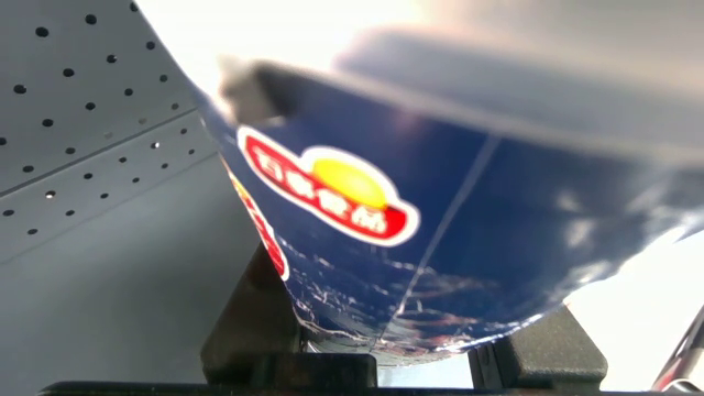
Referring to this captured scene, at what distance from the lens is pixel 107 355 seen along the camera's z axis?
0.226m

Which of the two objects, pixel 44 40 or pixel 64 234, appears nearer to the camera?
pixel 44 40

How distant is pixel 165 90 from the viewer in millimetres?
261

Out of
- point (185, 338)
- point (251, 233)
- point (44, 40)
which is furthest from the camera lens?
point (251, 233)

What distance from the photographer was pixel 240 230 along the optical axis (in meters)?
0.289

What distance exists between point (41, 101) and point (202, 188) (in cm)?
12.2

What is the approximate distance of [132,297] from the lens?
9.79 inches

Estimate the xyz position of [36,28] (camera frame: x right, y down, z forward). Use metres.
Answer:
(-0.167, -0.093, 0.188)

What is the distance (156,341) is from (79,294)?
67 mm

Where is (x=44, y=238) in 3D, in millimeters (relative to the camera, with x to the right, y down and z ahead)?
(-224, 26, 259)

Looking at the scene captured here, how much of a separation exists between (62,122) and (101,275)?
0.107 meters

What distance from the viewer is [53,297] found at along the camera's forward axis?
242mm

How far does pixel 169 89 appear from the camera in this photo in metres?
0.262

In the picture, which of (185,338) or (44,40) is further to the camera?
(185,338)

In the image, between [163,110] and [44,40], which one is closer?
[44,40]

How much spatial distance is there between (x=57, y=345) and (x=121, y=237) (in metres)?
0.081

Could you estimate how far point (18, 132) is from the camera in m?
0.211

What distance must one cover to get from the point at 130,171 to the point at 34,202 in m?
0.062

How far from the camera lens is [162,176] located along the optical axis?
0.989 feet

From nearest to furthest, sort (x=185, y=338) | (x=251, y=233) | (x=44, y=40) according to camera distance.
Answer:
(x=44, y=40)
(x=185, y=338)
(x=251, y=233)

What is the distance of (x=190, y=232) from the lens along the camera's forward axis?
0.283 m

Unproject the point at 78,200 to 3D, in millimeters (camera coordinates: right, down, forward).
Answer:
(-202, -1, 262)

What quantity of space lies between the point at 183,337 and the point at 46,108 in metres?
0.165
